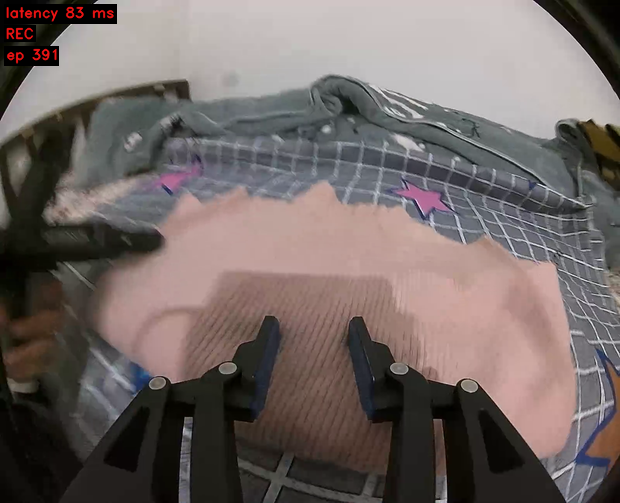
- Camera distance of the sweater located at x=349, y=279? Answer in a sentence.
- That's 16.5 cm.
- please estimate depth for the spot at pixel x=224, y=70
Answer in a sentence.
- Its depth is about 75.1 cm.
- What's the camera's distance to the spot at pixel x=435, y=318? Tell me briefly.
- 13.4 cm, roughly.
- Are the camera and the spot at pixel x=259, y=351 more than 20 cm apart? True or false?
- false
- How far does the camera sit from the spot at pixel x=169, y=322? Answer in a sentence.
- It's 13.0 cm away.
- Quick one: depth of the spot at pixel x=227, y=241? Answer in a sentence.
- The depth is 19.8 cm.
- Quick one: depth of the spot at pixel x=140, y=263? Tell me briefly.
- Roughly 16.1 cm.
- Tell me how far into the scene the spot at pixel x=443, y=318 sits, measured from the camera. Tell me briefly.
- Roughly 13.3 cm.
